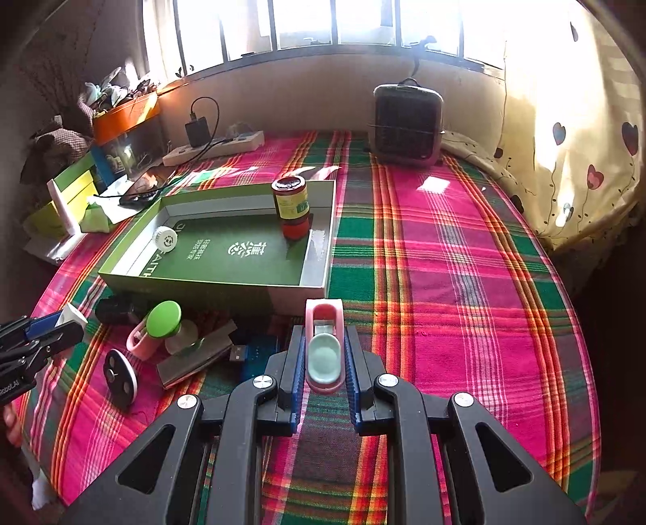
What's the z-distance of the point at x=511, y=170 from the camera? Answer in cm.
39.9cm

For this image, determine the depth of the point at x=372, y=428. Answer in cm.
6.6cm

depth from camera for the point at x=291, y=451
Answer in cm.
11.9cm

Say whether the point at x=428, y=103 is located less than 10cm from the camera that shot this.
nope

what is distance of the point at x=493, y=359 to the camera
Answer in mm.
143mm

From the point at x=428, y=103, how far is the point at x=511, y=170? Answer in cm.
29.3cm

